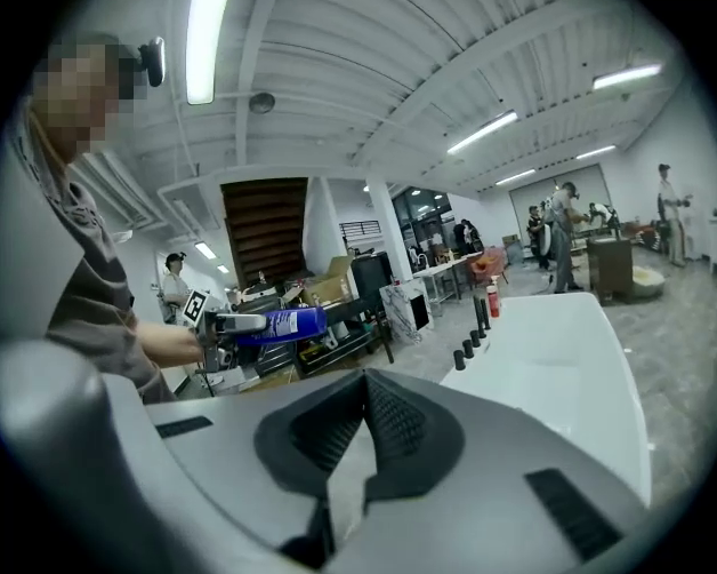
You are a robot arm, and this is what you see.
**Question:** I'd like to know the distance between the spot at pixel column 394, row 325 and the held bottle near column 279, row 325. [meters] Number only.
**Answer:** 2.27

**Question:** I'd like to know the distance between the spot at pixel column 286, row 336 and the spot at pixel column 227, row 199. [meters] Number only.
**Answer:** 2.89

**Question:** I'd like to know the distance between the spot at pixel column 304, row 167 and the spot at pixel column 480, row 201. [meters] Number only.
**Answer:** 5.98

**Question:** I'd like to know the distance between the spot at pixel column 265, row 196 and the spot at pixel column 235, row 381. [meters] Number only.
**Answer:** 2.64

**Question:** Estimate how far from the lens the spot at pixel column 235, row 381 is. [meters] Number only.
**Answer:** 1.71

**Question:** Is it the held bottle near column 279, row 325 or the spot at pixel column 304, row 167 that's farther from the camera?
**Answer:** spot at pixel column 304, row 167

**Question:** Say the depth of the spot at pixel column 286, row 336. [meters] Number only.
**Answer:** 0.25

